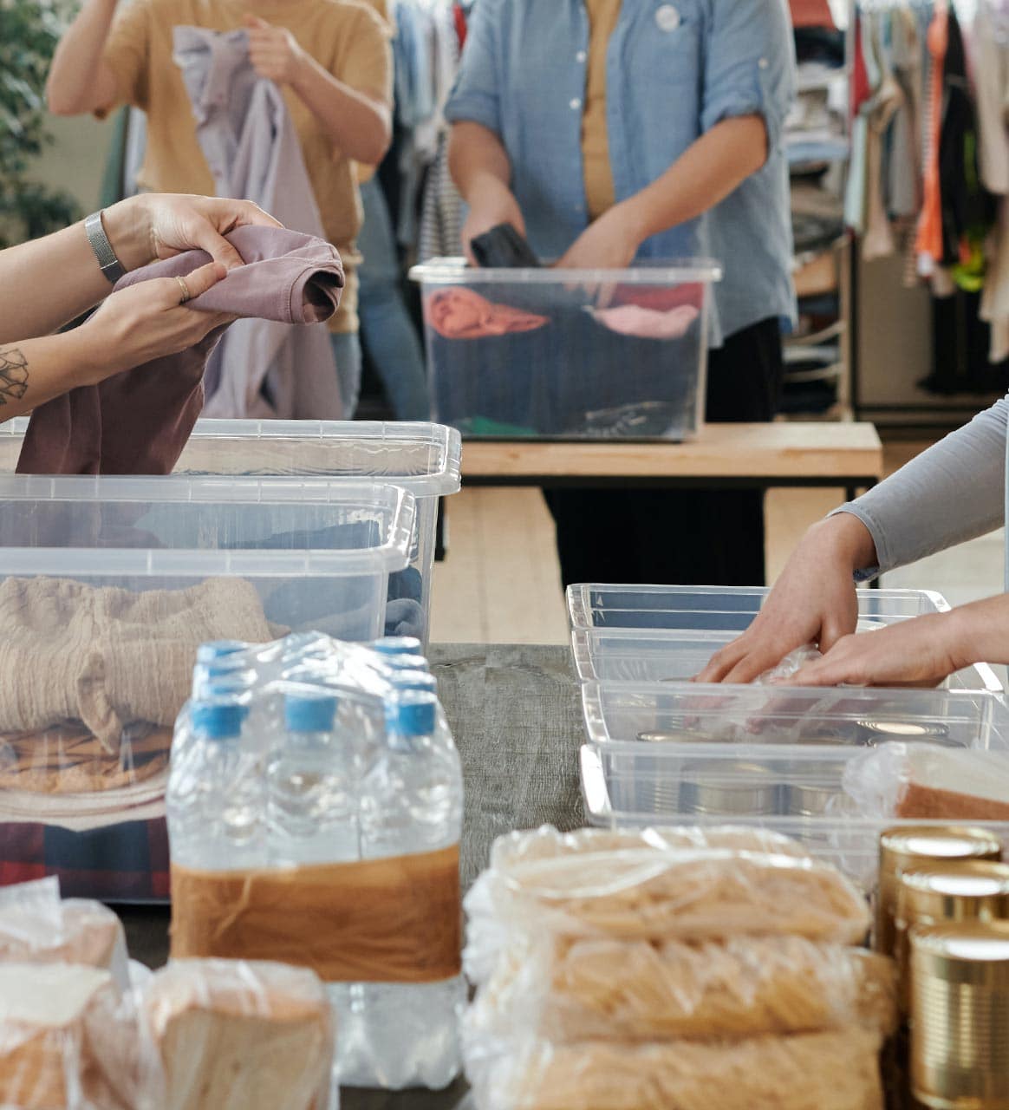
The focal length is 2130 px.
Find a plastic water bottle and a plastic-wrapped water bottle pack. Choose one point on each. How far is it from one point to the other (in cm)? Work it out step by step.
Plastic water bottle: at (393, 831), depth ≈ 130.1 cm
Plastic-wrapped water bottle pack: at (328, 840), depth ≈ 129.5 cm
Difference across the image ≈ 4.0 cm
Depth difference = 130.1 − 129.5 = 0.6 cm
Distance = √(difference across the image² + depth difference²) = √(4.0² + 0.6²) = 4.0 cm
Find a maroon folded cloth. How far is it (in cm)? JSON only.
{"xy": [175, 381], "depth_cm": 203.1}
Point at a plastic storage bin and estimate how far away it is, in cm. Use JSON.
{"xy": [692, 657], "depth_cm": 188.3}
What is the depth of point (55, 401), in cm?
195.1
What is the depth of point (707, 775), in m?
1.501
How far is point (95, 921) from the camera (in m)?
1.278
